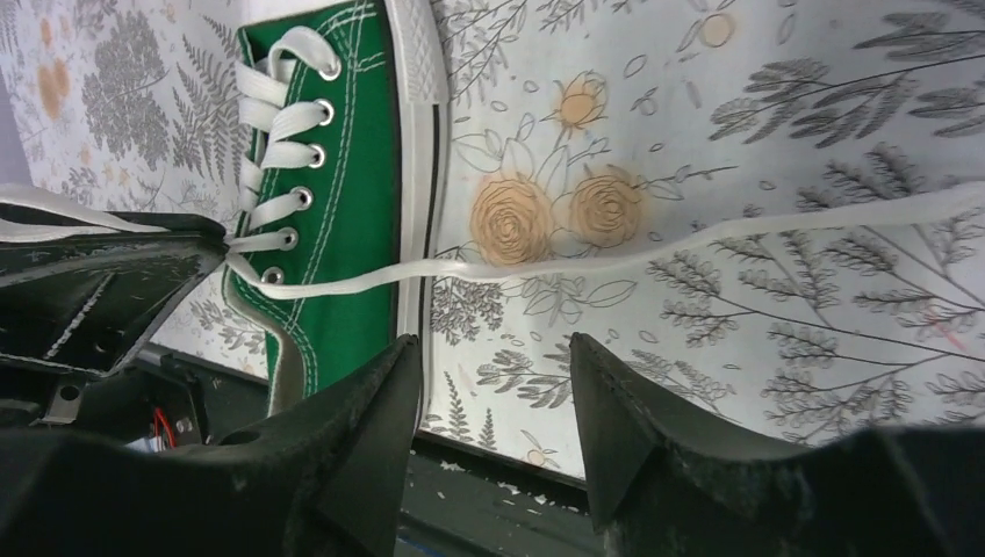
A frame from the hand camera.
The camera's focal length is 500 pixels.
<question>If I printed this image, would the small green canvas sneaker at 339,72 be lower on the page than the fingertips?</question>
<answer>No.</answer>
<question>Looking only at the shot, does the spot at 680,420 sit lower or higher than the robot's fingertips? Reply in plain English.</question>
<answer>The spot at 680,420 is lower in the shot.</answer>
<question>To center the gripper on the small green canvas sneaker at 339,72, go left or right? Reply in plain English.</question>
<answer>The lateral correction needed for the small green canvas sneaker at 339,72 is to the left.</answer>
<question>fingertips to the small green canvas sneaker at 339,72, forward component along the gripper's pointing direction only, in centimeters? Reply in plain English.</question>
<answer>Moving straight along its axis, the tool tip reaches the level of the small green canvas sneaker at 339,72 after 10.0 centimeters.</answer>
